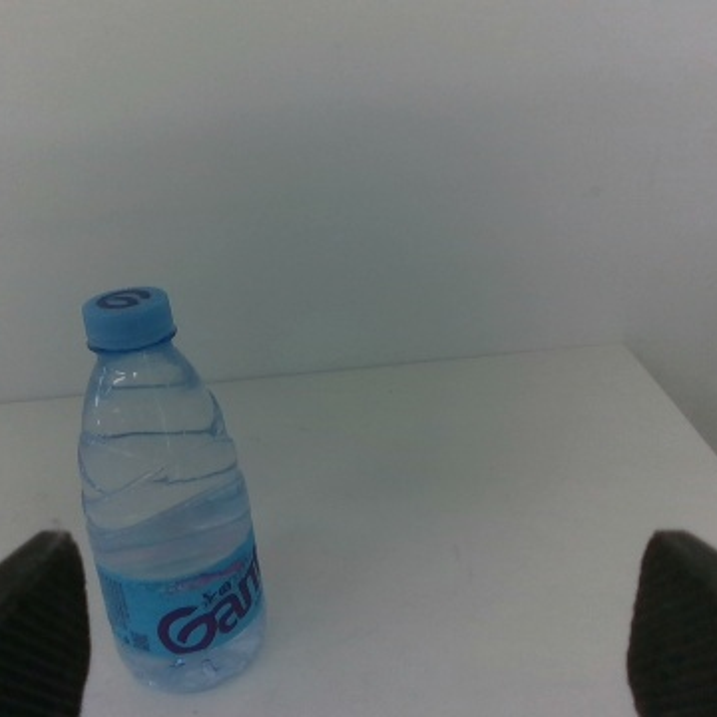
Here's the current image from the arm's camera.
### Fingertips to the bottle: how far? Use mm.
231

